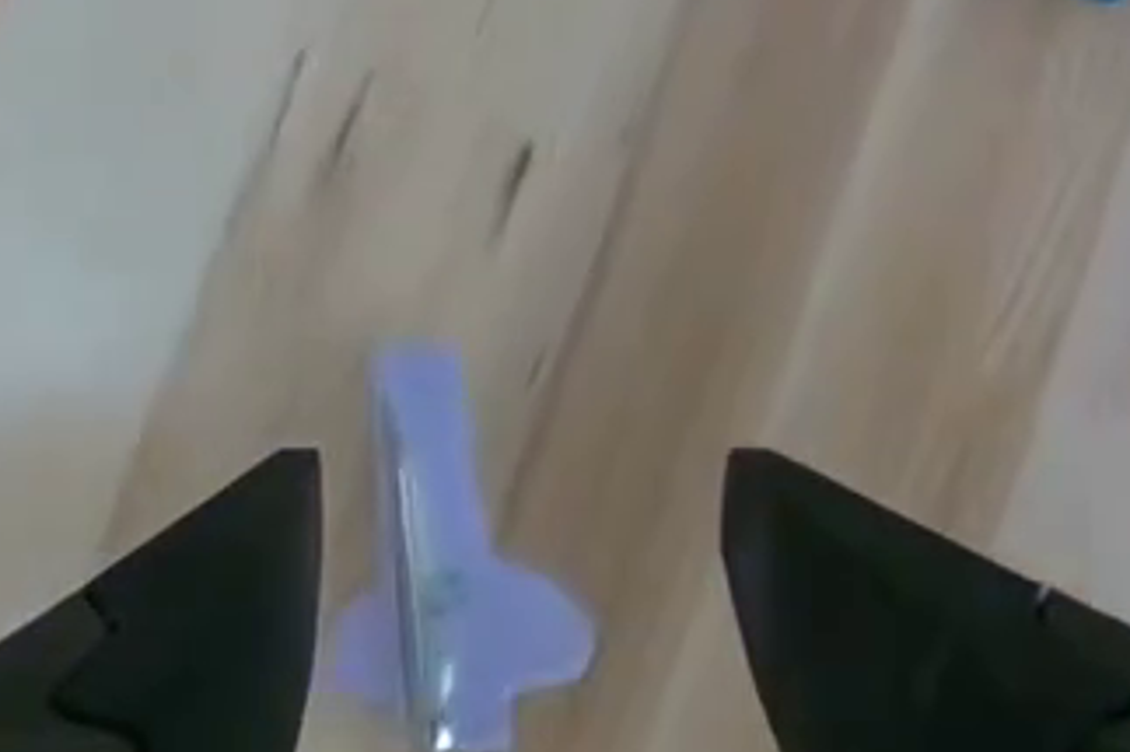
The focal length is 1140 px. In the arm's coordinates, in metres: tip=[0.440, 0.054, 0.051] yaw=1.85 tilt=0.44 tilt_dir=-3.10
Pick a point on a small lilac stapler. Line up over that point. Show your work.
Small lilac stapler: at (463, 634)
Going straight down, the gripper lands at: (454, 457)
Gap right in the image: about 0.000 m
Gap up in the image: about -0.025 m
Image right, in the arm's axes = (cos(yaw), sin(yaw)) = (cos(1.85), sin(1.85)) = (-0.276, 0.961)
Image up, in the arm's axes = (-sin(yaw), cos(yaw)) = (-0.961, -0.276)
Move = gap right * image right + gap up * image up = 0.000 * (-0.276, 0.961) + (-0.025) * (-0.961, -0.276) = (0.024, 0.007) m
New position = tip + move = (0.440, 0.054) + (0.024, 0.007) = (0.464, 0.061) m
Length of the move = sqrt(0.024^2 + 0.007^2) = 0.025 m
Lined up already (within 0.02 m)? 0.025 >= 0.02, so no
